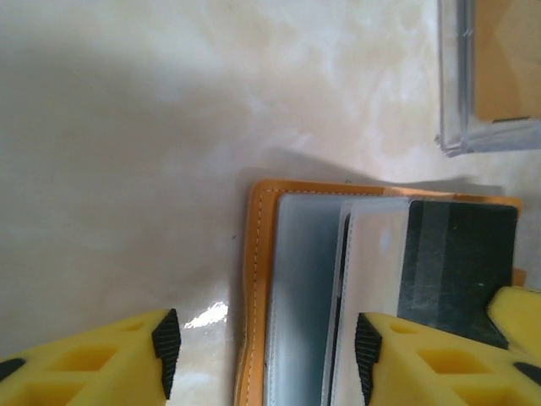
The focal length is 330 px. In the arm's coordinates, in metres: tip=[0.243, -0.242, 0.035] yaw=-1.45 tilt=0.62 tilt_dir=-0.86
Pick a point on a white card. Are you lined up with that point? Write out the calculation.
White card: at (372, 254)
Where the gripper would land, going straight down: (237, 302)
Offset right in the image ≈ 0.045 m
Offset up in the image ≈ 0.015 m
Image right, in the arm's axes = (cos(yaw), sin(yaw)) = (cos(-1.45), sin(-1.45)) = (0.121, -0.993)
Image up, in the arm's axes = (-sin(yaw), cos(yaw)) = (0.993, 0.121)
Move = offset right · image right + offset up · image up = 0.045 · (0.121, -0.993) + 0.015 · (0.993, 0.121) = (0.020, -0.043) m
Goal = tip + move = (0.243, -0.242) + (0.020, -0.043) = (0.263, -0.285) m
Distance to move = √(0.020² + (-0.043)²) = 0.047 m
Lined up (within 0.02 m)? 0.047 ≥ 0.02, so no
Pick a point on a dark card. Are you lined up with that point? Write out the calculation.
Dark card: at (456, 262)
Where the gripper would land, going straight down: (237, 302)
Offset right in the image ≈ 0.095 m
Offset up in the image ≈ 0.005 m
Image right, in the arm's axes = (cos(yaw), sin(yaw)) = (cos(-1.45), sin(-1.45)) = (0.121, -0.993)
Image up, in the arm's axes = (-sin(yaw), cos(yaw)) = (0.993, 0.121)
Move = offset right · image right + offset up · image up = 0.095 · (0.121, -0.993) + 0.005 · (0.993, 0.121) = (0.016, -0.094) m
Goal = tip + move = (0.243, -0.242) + (0.016, -0.094) = (0.259, -0.336) m
Distance to move = √(0.016² + (-0.094)²) = 0.095 m
Lined up (within 0.02 m)? 0.095 ≥ 0.02, so no
